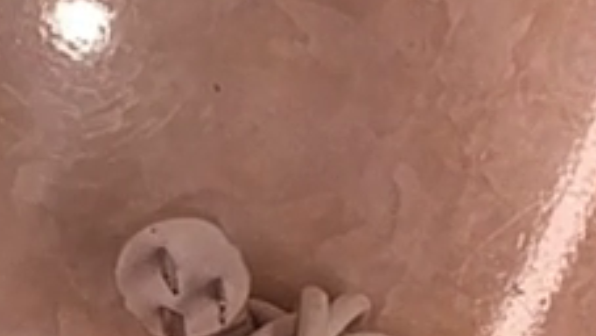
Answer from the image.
The span of the plug near (185, 279) from edge to edge is 3 cm.
